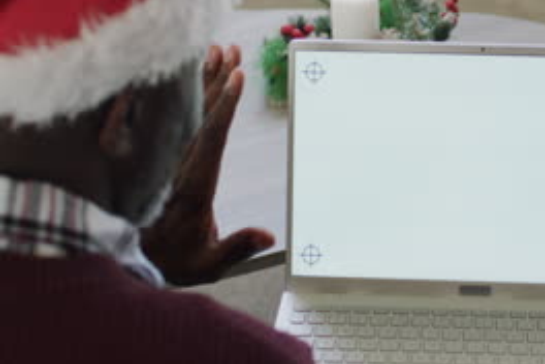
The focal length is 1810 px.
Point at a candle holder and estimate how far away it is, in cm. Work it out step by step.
Location: (393, 25)
Endpoints: (261, 61), (459, 1)
Span in the image = √((459 − 261)² + (61 − 1)²) = 207 px
True span ≈ 22.7 cm
Depth = focal length × true span ÷ span in the image = 1810 × 22.7 ÷ 207 = 198.5 cm
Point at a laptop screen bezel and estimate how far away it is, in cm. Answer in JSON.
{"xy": [475, 284], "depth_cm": 163.2}
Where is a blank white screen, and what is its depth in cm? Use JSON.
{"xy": [482, 168], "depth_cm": 163.8}
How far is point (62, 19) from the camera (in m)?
1.247
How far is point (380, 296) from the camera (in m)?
1.636
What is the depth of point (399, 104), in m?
1.642
